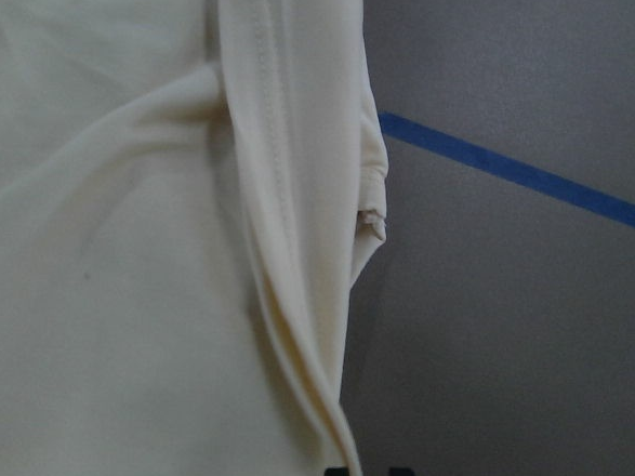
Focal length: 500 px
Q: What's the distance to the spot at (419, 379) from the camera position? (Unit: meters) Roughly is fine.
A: approximately 0.19 meters
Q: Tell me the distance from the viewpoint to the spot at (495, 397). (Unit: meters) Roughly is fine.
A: approximately 0.19 meters
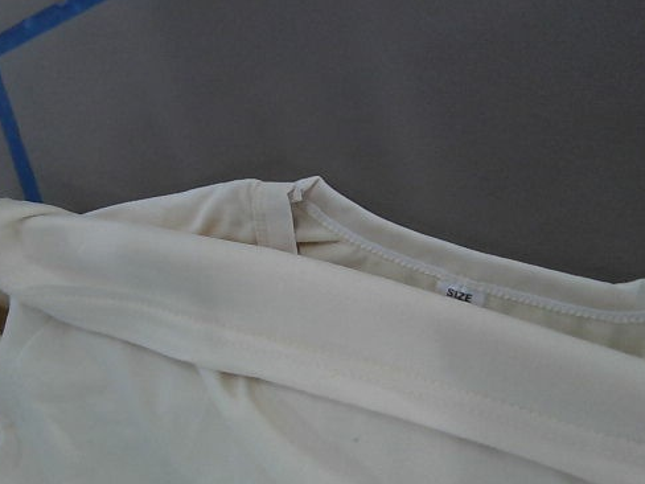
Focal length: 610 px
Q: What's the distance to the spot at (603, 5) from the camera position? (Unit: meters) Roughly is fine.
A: approximately 0.22 meters
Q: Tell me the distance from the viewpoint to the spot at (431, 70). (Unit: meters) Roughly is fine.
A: approximately 0.24 meters
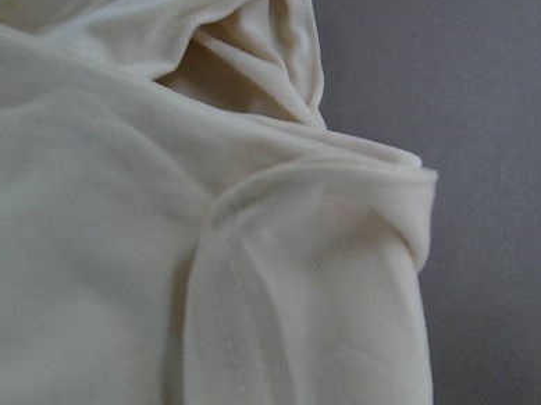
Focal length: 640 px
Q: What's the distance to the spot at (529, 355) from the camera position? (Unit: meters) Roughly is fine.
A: approximately 0.17 meters
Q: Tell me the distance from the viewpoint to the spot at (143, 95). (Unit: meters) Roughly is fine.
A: approximately 0.16 meters
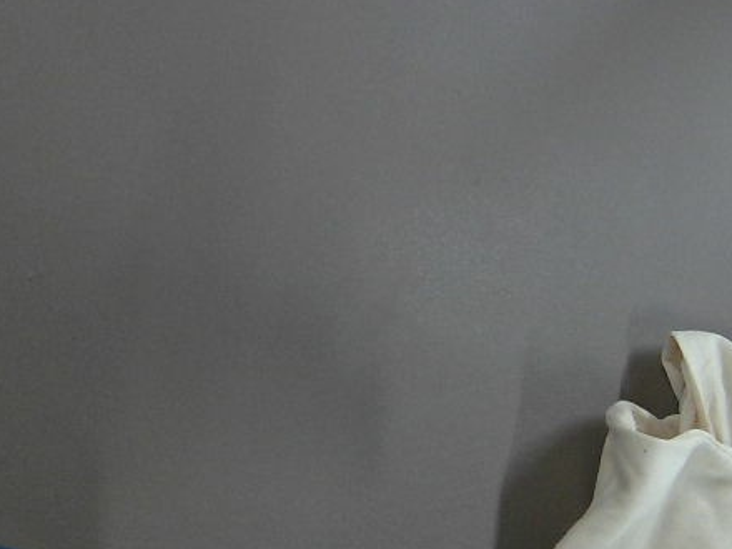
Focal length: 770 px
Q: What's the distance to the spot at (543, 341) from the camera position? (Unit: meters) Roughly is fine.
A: approximately 0.24 meters
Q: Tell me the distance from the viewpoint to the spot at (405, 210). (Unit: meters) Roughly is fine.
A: approximately 0.24 meters
